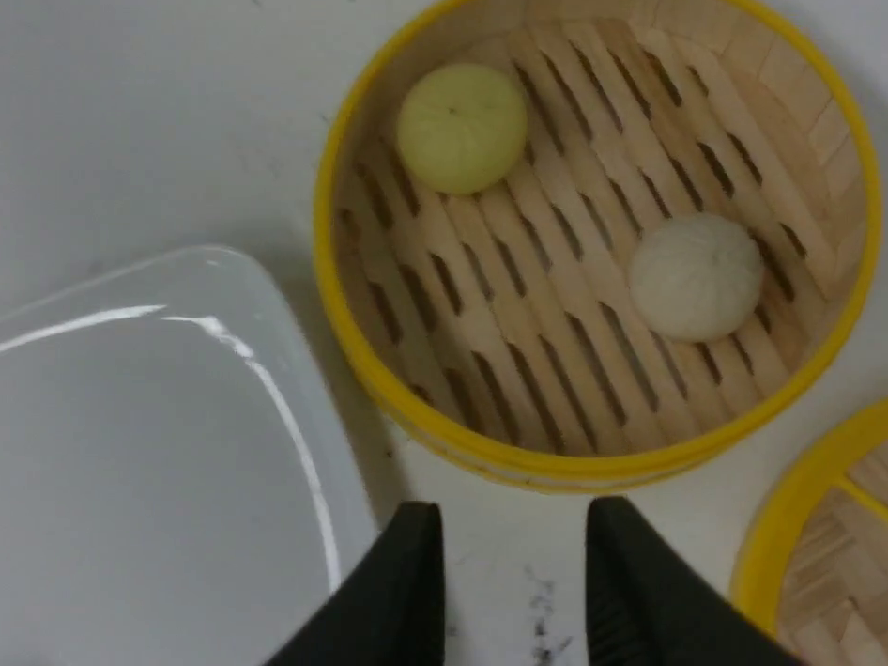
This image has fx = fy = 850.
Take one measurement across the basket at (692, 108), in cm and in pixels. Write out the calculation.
Real size ~ 21.9 cm
Opposite edges: (316, 240), (878, 240)
Size in the image = 878 - 316 = 562 px
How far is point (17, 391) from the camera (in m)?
0.38
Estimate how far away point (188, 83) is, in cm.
43.6
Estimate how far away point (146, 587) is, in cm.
35.0
